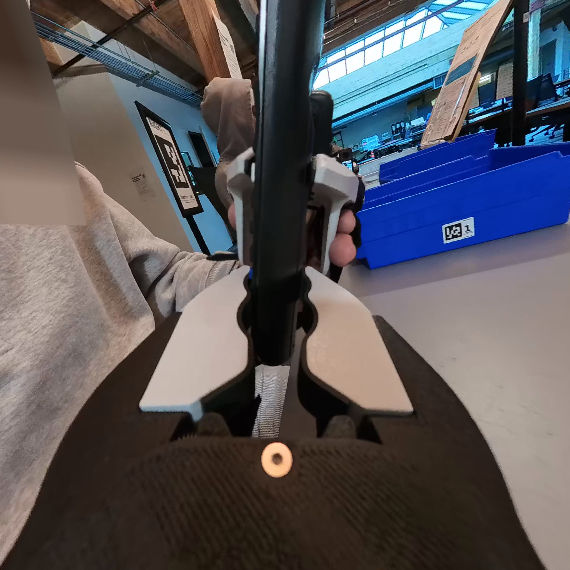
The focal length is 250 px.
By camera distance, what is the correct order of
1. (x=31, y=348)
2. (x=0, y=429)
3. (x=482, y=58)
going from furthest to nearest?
(x=482, y=58), (x=31, y=348), (x=0, y=429)

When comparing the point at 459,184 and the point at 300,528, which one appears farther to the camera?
the point at 459,184

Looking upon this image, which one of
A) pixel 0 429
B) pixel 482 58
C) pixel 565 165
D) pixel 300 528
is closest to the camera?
pixel 300 528

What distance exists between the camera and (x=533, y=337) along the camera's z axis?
217mm

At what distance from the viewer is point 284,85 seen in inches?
3.35

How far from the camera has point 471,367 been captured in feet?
0.690

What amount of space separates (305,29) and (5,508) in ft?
1.008

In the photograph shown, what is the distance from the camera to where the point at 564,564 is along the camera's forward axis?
112 millimetres

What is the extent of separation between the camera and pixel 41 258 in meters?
0.243

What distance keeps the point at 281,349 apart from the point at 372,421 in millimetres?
65

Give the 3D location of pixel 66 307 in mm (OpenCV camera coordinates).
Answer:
(-213, 22, 243)

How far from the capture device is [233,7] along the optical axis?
3.750 meters

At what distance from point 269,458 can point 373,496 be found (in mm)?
20

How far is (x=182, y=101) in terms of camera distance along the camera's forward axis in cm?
485.5

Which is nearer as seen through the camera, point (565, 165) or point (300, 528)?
point (300, 528)

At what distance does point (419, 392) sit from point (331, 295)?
0.047 meters

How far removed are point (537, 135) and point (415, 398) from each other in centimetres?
706.3

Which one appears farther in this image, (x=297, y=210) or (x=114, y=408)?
(x=297, y=210)

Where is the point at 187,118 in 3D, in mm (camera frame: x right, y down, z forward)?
(-1901, -3241, 4917)

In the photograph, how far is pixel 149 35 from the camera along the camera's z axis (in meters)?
3.325

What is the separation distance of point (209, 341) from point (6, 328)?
234 millimetres

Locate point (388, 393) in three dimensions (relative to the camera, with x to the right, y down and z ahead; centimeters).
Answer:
(2.8, 2.9, 6.9)

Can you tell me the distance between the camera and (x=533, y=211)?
358 mm
